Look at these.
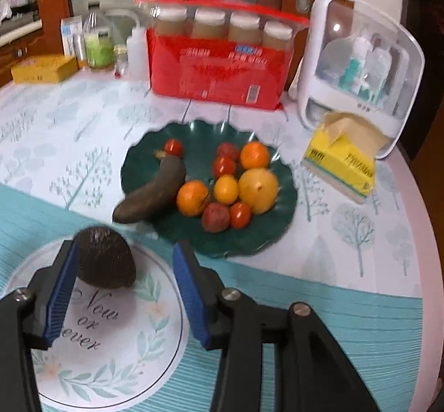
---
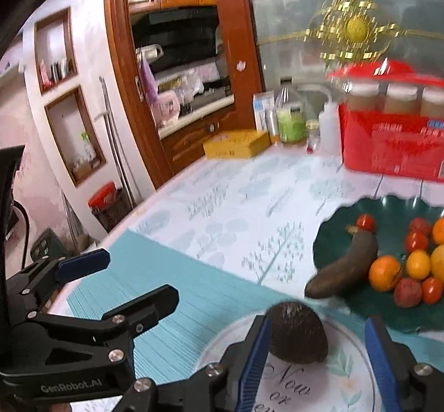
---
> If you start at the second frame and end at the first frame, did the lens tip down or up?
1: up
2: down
2
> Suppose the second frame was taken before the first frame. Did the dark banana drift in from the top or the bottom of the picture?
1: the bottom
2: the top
1
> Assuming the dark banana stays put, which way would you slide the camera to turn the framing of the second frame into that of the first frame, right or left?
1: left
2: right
2
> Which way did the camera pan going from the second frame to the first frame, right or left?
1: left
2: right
2
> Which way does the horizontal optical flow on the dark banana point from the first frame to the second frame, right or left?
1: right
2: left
1
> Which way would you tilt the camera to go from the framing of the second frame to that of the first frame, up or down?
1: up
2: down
2
